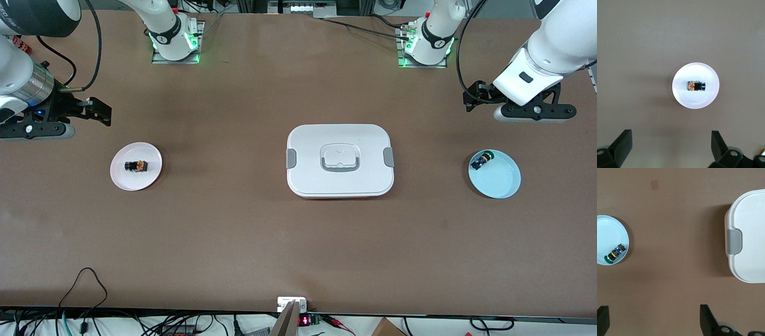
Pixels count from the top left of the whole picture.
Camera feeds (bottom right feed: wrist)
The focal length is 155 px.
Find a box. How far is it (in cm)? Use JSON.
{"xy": [763, 236], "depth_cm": 37.9}
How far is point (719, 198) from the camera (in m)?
0.514
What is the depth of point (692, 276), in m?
0.577
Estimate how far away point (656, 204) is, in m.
0.537
